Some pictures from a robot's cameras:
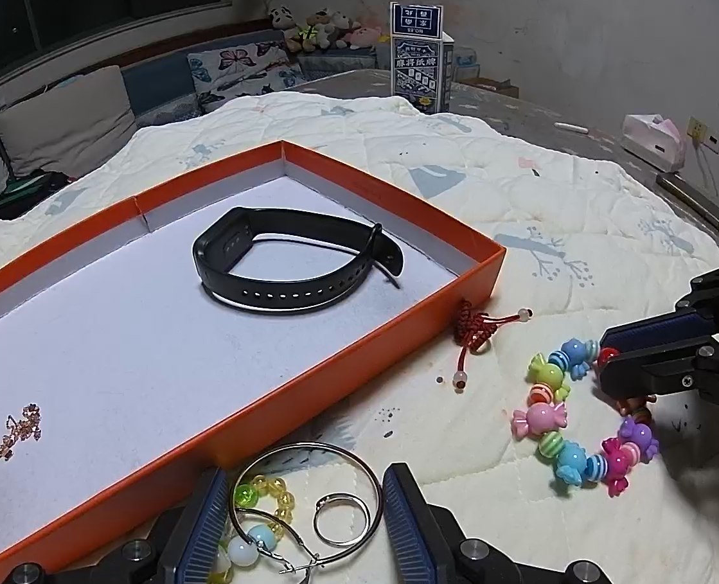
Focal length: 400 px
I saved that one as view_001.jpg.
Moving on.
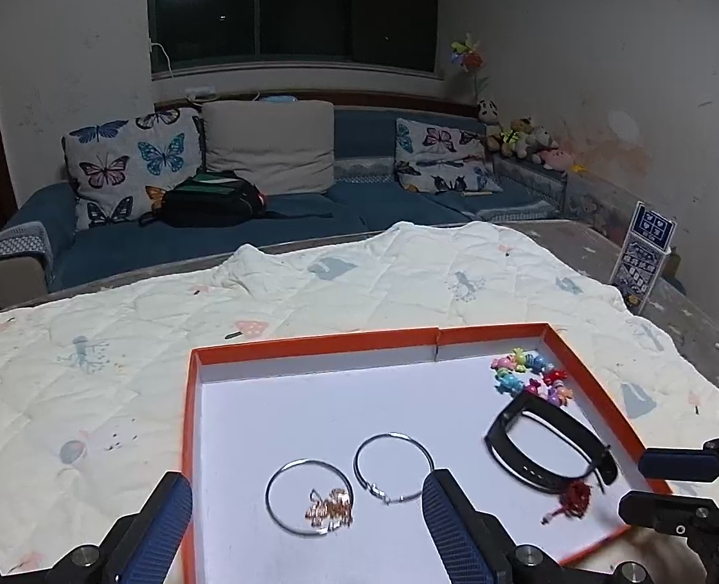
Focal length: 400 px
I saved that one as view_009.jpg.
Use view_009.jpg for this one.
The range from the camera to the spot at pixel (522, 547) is 0.068 meters.
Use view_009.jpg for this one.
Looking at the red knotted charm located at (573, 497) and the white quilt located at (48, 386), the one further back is the white quilt.
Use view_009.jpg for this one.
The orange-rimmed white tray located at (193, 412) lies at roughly 0.213 meters from the camera.
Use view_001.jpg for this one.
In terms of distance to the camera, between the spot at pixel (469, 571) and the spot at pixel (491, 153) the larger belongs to the spot at pixel (491, 153).
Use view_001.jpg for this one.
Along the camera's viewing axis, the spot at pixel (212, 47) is 1.757 meters out.
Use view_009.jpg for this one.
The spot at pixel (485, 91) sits 2.397 meters from the camera.
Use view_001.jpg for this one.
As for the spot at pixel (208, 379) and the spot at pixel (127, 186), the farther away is the spot at pixel (127, 186).
